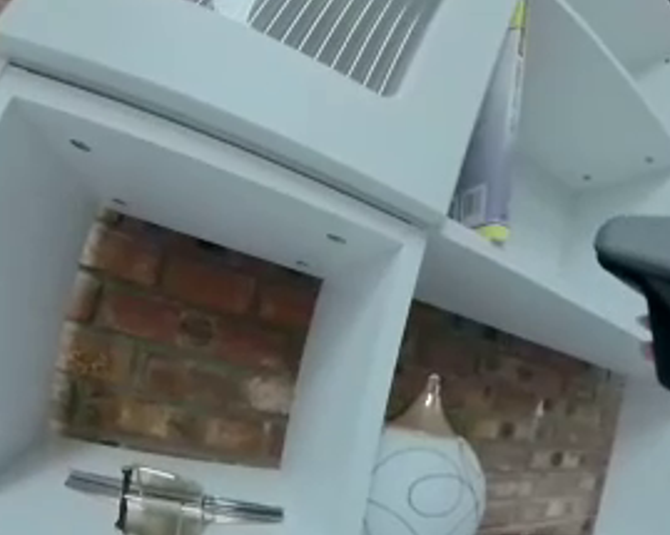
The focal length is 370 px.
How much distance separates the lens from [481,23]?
0.906ft

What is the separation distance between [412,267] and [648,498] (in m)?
0.751

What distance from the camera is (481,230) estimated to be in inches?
11.31

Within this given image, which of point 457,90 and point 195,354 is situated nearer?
point 457,90

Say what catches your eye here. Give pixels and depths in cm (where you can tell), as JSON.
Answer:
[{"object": "white vase", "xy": [427, 491], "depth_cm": 23.9}, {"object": "brick wall", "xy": [183, 339], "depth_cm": 49.7}, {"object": "small metal ornament", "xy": [170, 503]}]

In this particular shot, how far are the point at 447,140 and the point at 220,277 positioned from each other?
14.01 inches

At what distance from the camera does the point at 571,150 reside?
543 millimetres

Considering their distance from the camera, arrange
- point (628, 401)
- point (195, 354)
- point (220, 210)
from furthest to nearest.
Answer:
point (628, 401), point (195, 354), point (220, 210)

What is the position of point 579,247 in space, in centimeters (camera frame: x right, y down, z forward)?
(41.8, -5.3, 57.5)

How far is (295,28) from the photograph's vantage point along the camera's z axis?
9.56 inches

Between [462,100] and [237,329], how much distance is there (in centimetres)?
38.4

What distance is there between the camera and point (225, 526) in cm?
26.6

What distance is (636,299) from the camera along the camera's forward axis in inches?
16.93

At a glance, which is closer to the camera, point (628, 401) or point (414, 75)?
point (414, 75)

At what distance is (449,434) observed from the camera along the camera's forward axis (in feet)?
0.940

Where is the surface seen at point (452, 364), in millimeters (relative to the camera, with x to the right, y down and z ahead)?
(185, 159, 590)

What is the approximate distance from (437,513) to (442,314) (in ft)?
1.290

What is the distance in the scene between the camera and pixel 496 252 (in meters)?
0.279
